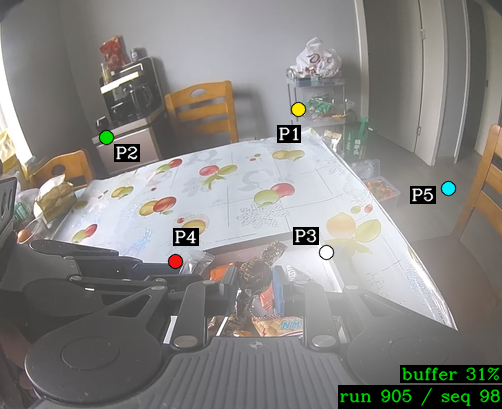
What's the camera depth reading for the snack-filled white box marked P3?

Roughly 32.0 centimeters

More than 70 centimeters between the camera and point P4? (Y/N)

N

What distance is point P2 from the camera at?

Roughly 111.3 centimeters

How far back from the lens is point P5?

Roughly 151.4 centimeters

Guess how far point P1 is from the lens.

Roughly 138.1 centimeters

